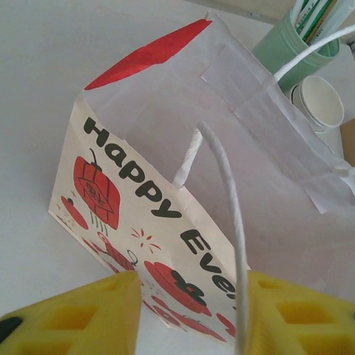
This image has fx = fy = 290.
Question: Is the white-rimmed cup at (320, 100) less than 300 mm from the gripper's fingertips?
Answer: no

